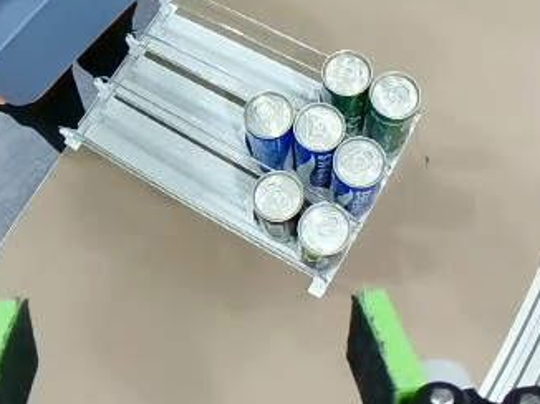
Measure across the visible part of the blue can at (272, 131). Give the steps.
Actual size ~ 4.6 cm
Opposite edges: (245, 130), (291, 132)
Size in the image = sqrt((291 - 245)**2 + (132 - 130)**2) = 46 px
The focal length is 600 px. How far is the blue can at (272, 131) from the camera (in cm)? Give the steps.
Distance from the camera = focal length * actual size / size in the image = 600 * 4.6 / 46 = 60.0 cm
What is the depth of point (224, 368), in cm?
63.7
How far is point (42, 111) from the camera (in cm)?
108.9
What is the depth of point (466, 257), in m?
0.632
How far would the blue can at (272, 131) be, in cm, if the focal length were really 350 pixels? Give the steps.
Distance from the camera = focal length * actual size / size in the image = 350 * 4.6 / 46 = 35.0 cm
